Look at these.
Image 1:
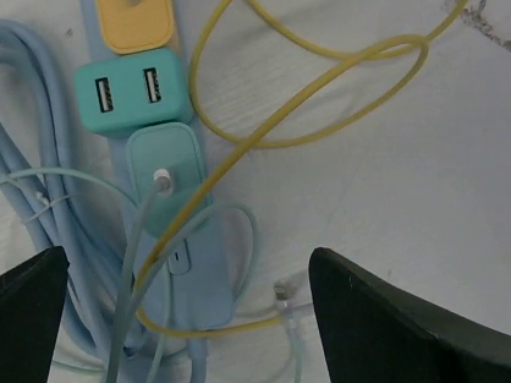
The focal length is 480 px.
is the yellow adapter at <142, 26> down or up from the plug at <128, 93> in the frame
Up.
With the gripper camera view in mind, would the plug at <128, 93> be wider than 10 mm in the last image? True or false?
True.
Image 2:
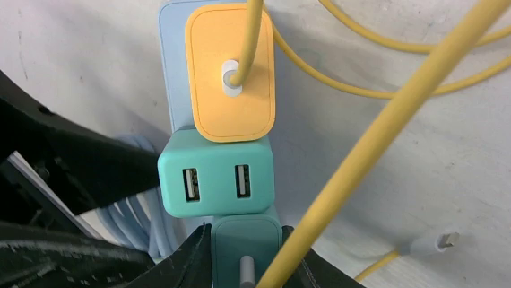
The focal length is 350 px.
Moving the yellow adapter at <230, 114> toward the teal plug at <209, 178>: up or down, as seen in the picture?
Down.
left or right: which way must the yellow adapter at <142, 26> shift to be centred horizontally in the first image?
Right.
